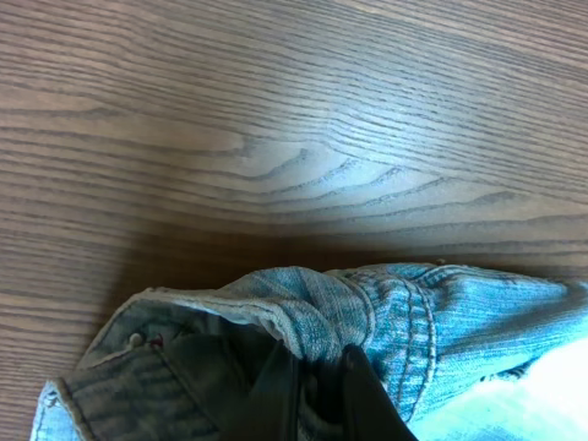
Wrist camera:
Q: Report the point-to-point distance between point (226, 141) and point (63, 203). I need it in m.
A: 0.104 m
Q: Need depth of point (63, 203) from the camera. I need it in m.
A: 0.250 m
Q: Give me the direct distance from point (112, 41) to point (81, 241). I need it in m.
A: 0.120 m
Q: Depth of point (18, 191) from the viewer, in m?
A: 0.248 m
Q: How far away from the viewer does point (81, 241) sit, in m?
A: 0.254 m
